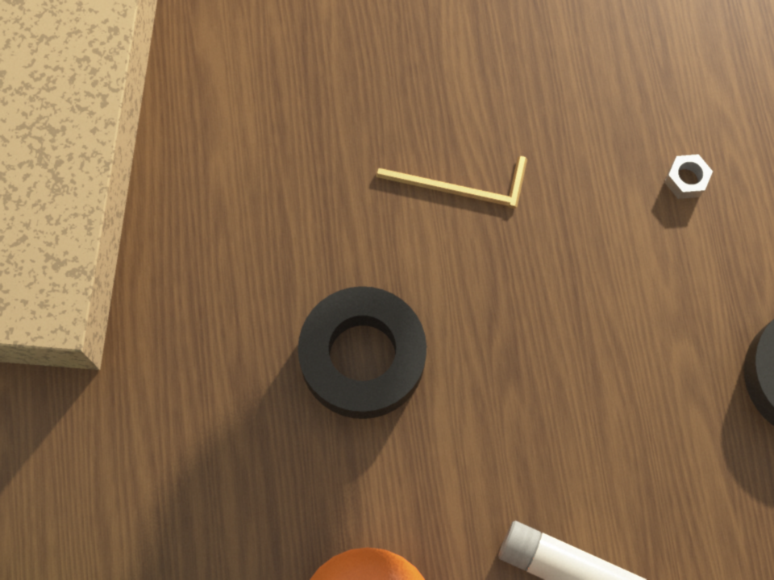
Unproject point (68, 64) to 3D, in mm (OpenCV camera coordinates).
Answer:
(-156, -110, 580)

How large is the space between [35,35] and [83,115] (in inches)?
2.00

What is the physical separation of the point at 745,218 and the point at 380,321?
19.5 centimetres

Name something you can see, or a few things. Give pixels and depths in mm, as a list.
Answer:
- hex key [464,190]: 598 mm

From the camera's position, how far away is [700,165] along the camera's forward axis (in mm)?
597

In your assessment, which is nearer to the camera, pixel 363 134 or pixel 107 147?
pixel 107 147

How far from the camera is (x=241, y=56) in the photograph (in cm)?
62.4

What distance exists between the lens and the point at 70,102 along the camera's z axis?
574 mm

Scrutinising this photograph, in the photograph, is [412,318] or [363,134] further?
[363,134]

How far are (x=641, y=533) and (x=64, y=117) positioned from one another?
0.34m

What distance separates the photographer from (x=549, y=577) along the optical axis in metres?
0.53

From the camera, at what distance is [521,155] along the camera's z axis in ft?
2.00

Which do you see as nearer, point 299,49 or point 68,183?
point 68,183

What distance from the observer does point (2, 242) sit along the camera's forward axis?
1.813ft

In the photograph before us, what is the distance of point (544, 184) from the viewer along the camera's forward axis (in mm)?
605

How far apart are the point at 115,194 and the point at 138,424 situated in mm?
112

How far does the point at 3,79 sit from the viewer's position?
57.7 cm

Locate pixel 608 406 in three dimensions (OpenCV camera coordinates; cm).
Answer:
(10.7, 5.6, 57.1)
